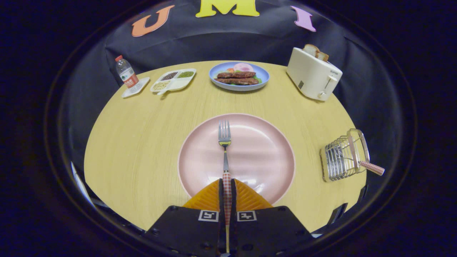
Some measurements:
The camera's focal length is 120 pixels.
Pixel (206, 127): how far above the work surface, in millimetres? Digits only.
19
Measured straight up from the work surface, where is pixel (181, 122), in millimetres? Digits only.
0
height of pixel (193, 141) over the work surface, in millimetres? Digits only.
15
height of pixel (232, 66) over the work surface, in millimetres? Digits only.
23
